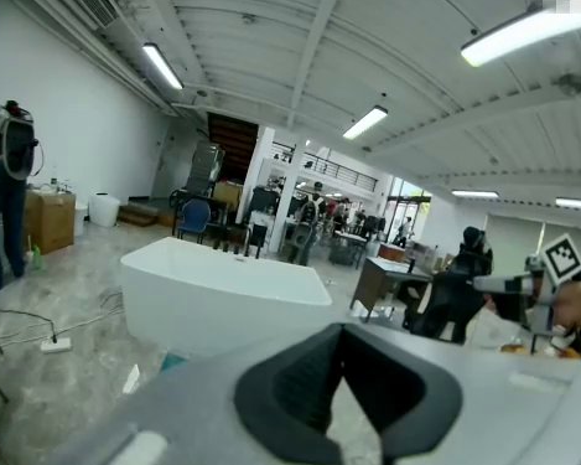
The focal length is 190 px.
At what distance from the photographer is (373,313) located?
2.395 metres

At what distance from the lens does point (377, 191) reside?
5.413 m

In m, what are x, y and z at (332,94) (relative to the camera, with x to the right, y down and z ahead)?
(0.544, -2.108, 2.426)

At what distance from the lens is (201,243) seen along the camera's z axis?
10.810ft

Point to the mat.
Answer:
(171, 361)

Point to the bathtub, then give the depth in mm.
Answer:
[224, 294], 1161 mm

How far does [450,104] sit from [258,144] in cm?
383.4

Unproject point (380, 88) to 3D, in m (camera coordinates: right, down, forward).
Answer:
(1.063, -1.884, 1.862)

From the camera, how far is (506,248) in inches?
118.75

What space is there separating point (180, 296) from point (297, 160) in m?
3.630

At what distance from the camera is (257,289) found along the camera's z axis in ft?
4.183

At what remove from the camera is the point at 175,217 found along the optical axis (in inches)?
139.98

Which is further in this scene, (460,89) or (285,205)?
(285,205)

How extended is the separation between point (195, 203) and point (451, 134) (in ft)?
14.165

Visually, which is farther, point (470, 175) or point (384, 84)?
point (470, 175)

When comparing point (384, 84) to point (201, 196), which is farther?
point (201, 196)

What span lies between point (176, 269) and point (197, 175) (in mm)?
3511

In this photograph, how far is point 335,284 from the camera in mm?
3185

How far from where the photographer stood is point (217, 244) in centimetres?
185.7
